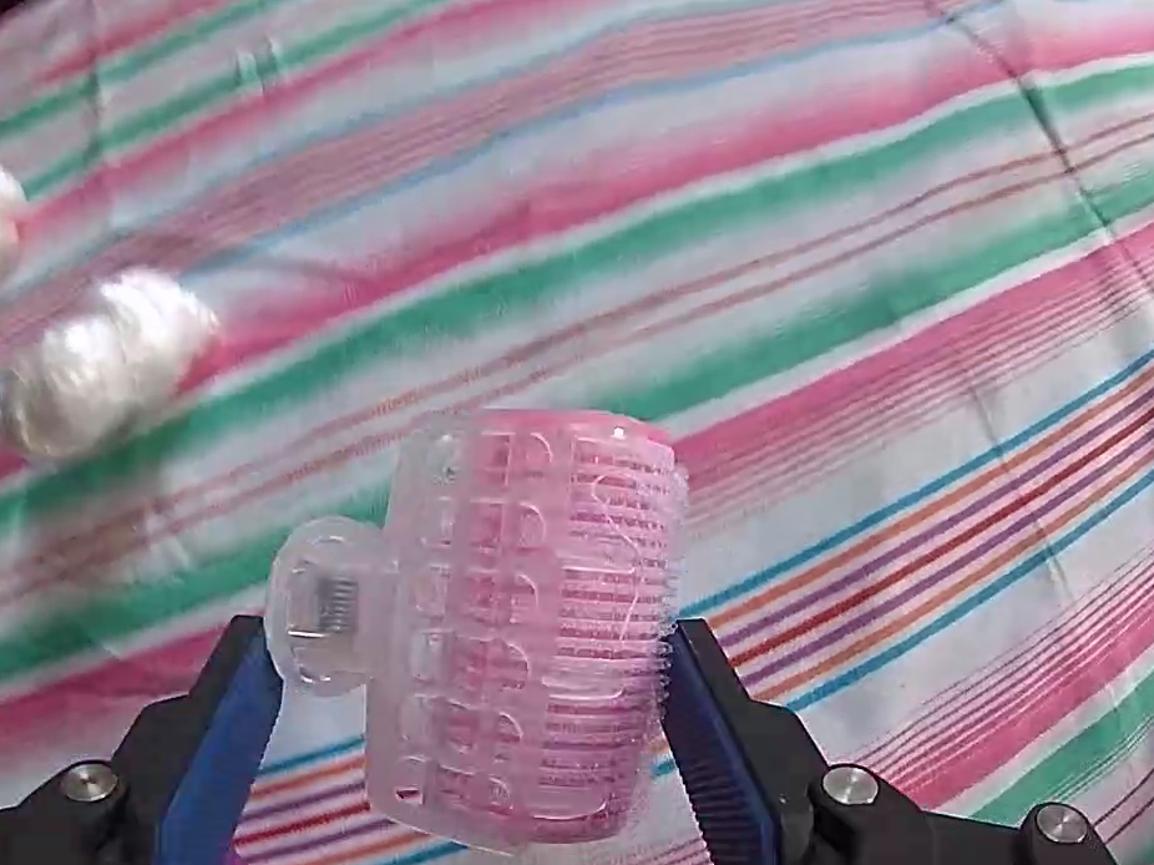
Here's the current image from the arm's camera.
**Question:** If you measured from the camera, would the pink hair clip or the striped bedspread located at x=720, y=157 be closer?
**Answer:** Looks like the pink hair clip.

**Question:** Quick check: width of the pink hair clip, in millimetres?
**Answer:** I'd estimate 63 mm.

